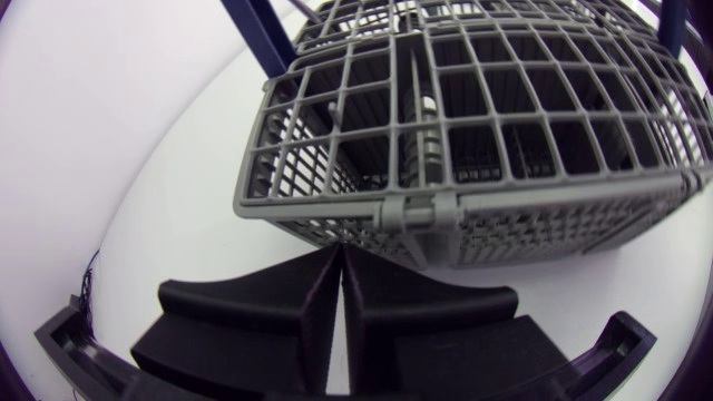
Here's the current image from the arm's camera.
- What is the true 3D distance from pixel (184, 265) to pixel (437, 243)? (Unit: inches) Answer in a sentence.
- Measured point to point, pixel (184, 265) and pixel (437, 243) are 10.8 inches apart.
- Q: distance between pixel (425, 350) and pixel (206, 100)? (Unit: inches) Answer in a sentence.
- Going straight from pixel (425, 350) to pixel (206, 100) covers 20.9 inches.
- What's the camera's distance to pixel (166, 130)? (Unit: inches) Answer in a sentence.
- The z-distance from the camera to pixel (166, 130) is 18.6 inches.
